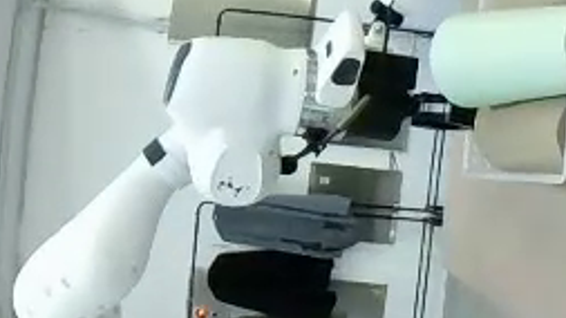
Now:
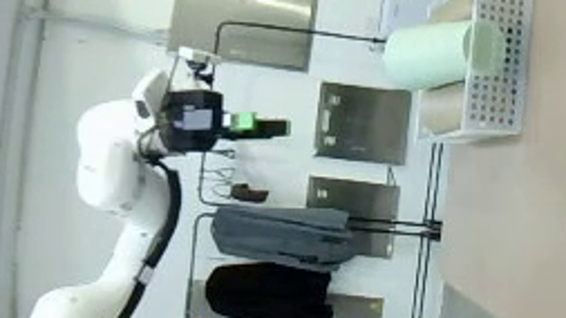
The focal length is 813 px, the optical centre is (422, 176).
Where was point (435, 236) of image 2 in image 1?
[437, 221]
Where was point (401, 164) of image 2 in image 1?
[403, 150]
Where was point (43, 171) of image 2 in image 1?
[45, 160]
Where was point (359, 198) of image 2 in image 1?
[361, 184]
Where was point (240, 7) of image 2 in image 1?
out of view
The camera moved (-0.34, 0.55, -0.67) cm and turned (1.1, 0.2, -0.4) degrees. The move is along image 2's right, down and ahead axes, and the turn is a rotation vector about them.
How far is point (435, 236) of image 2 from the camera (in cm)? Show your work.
In image 1: (437, 221)
Lens distortion: small
With the camera's turn undone = (437, 221) rotated by (-1.1, -0.2, 0.4) degrees = (434, 237)
Disparity in x = 434 - 435 = -1 px, too small to triangulate
Estimated depth: about 442.8 cm
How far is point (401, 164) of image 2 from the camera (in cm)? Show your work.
In image 1: (403, 150)
Lens distortion: small
With the camera's turn undone = (403, 150) rotated by (-1.1, -0.2, 0.4) degrees = (400, 165)
Disparity in x = 400 - 401 = -1 px, too small to triangulate
Estimated depth: about 441.6 cm
